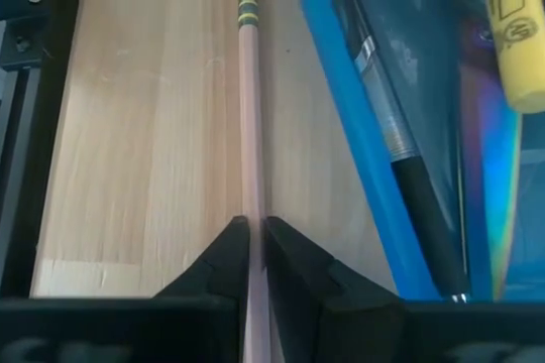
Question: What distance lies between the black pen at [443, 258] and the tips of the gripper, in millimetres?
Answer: About 51 mm.

